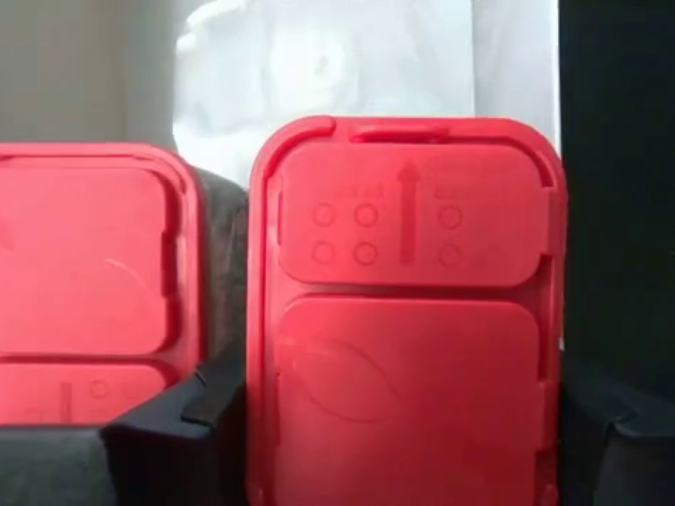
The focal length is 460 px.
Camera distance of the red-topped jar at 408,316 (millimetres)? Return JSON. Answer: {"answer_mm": 65}
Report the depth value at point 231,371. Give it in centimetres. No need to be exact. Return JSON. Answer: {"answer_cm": 7}
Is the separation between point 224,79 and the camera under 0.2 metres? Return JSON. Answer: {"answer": true}
